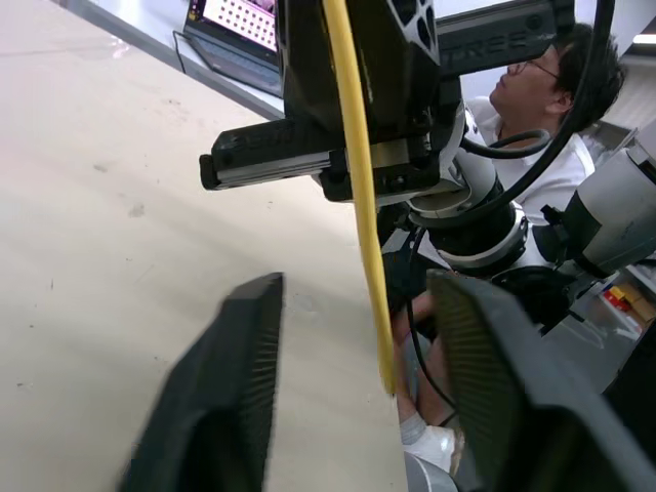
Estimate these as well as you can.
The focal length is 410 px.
> For pixel column 97, row 349 and pixel column 142, row 122, which is farther from the camera? Answer in JSON.
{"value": "pixel column 142, row 122"}
> From the camera, how far is the person located at column 542, row 93? (Unit: cm) Answer in JSON.
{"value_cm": 89.2}
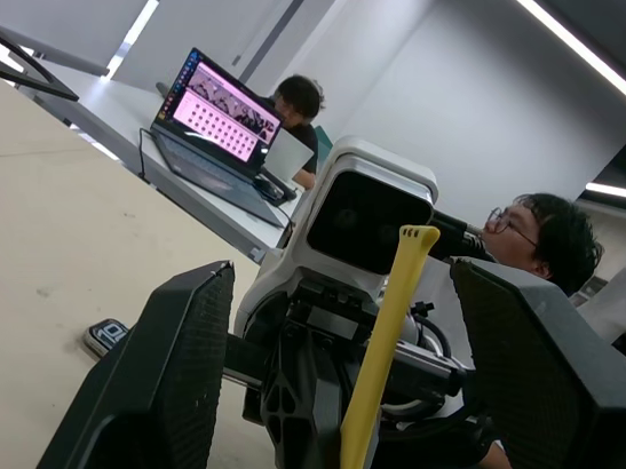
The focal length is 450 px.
> For pixel column 13, row 264 and the laptop located at column 214, row 111, which is farther from the camera? Answer in JSON.
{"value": "laptop located at column 214, row 111"}
> From the camera, how far is pixel column 78, row 152? (Unit: cm) Answer in JSON.
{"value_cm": 59.4}
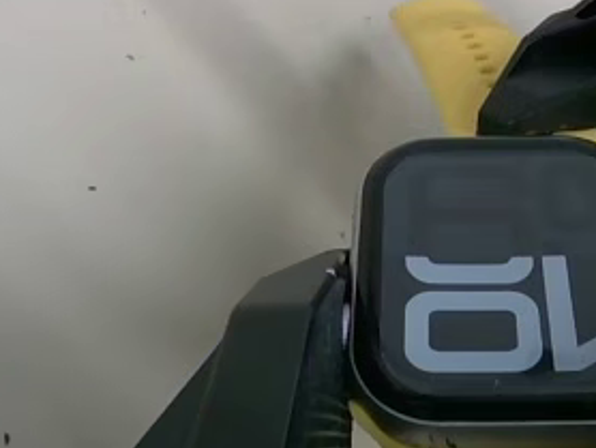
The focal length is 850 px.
> For pixel column 138, row 249 and the watch located at column 509, row 288, which is farther from the camera? Answer in JSON.
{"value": "pixel column 138, row 249"}
> From the camera, how far is pixel column 67, row 305? (Unit: cm) Answer in JSON.
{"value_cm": 15.8}
